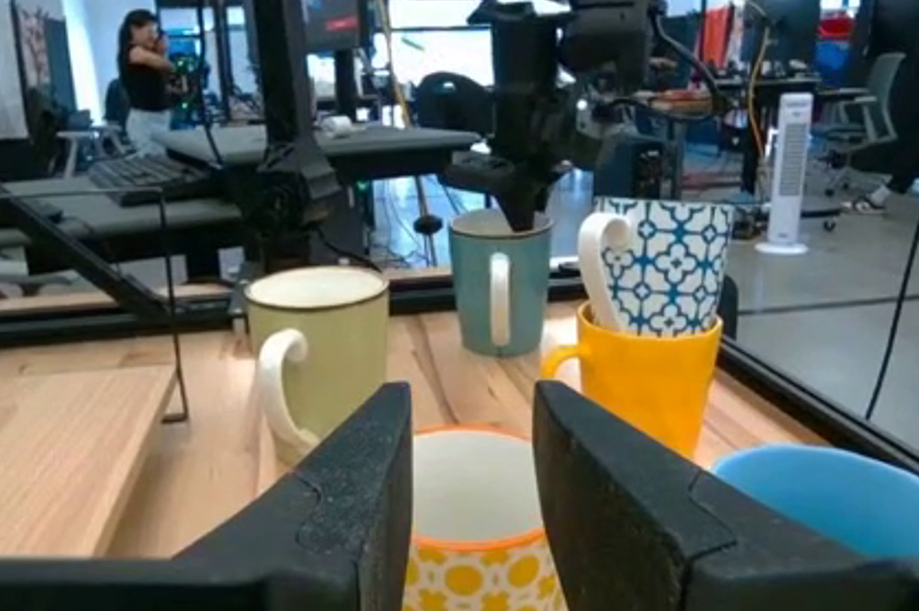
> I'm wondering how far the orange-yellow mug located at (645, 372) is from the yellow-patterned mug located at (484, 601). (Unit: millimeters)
242
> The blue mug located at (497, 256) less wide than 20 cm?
Yes
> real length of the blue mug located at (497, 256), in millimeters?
135
